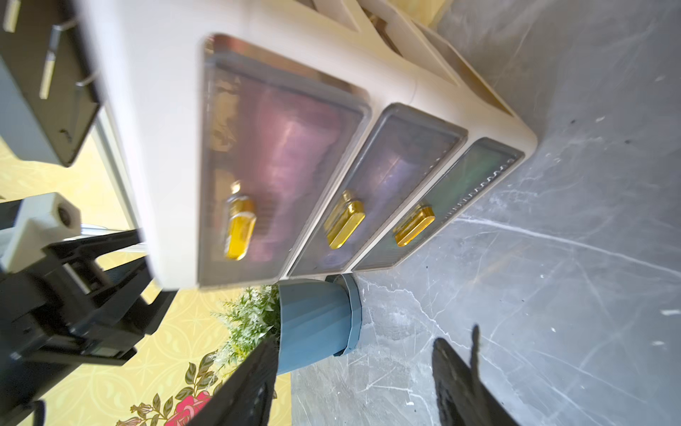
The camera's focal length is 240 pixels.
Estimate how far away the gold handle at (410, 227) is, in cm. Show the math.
Real span ≈ 4.5 cm
Edge pixels: (396, 242), (431, 208)
Apparent span = √((431 − 396)² + (242 − 208)²) = 49 px
Distance = focal length × real span ÷ apparent span = 240 × 4.5 ÷ 49 = 22.0 cm
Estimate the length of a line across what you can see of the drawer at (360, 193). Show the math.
Real span ≈ 13.9 cm
Edge pixels: (296, 261), (433, 117)
Apparent span = √((433 − 296)² + (261 − 117)²) = 199 px
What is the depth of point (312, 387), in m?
0.52
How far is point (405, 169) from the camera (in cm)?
15.8
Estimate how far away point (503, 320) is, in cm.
20.1
